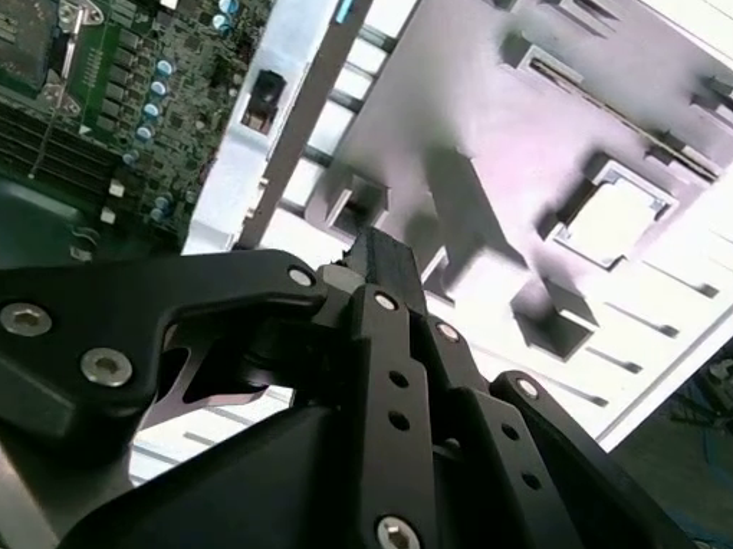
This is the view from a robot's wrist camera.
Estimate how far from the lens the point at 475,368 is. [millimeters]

around 123 millimeters

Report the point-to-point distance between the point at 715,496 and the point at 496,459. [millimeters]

around 2042 millimeters

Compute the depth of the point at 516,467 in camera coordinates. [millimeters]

around 88 millimeters

